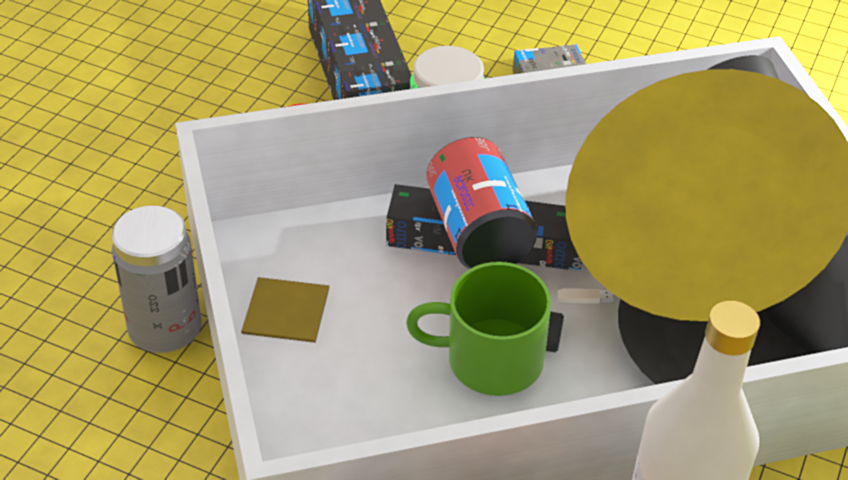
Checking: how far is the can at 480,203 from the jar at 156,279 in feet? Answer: 0.9 feet
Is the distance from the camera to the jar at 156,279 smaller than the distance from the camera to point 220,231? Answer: Yes
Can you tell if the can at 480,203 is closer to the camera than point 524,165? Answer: Yes
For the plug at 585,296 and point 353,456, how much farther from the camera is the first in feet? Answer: 0.9 feet
